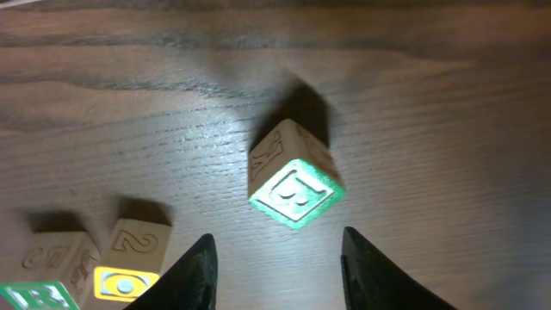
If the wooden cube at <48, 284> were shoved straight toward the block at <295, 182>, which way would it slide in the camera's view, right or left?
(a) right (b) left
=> a
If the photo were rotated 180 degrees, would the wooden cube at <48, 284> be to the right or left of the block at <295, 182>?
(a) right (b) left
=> a
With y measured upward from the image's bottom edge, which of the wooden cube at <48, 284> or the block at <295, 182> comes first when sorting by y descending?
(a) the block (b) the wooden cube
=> a
